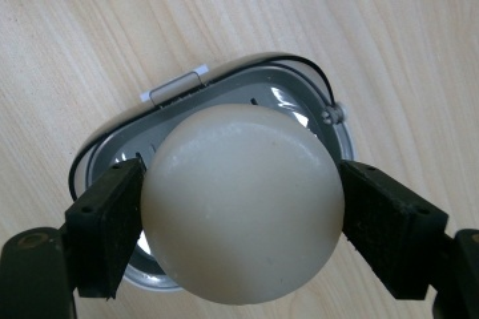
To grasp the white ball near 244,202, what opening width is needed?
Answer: Looks like 0.056m.
